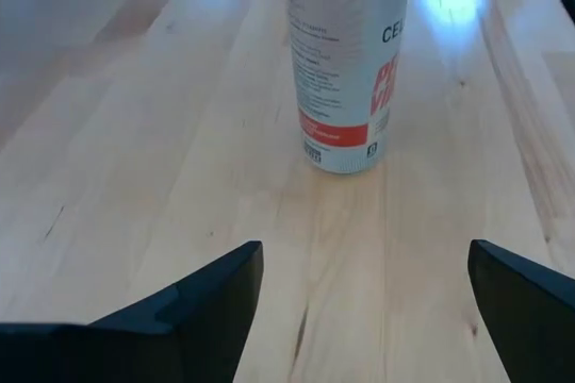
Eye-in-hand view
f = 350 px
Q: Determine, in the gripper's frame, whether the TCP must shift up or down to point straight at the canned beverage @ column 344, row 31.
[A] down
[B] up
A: [B] up
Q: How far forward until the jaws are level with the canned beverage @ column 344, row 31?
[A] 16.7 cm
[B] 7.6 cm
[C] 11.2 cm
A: [B] 7.6 cm
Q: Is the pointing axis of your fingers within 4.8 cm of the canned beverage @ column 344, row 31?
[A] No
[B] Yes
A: [A] No
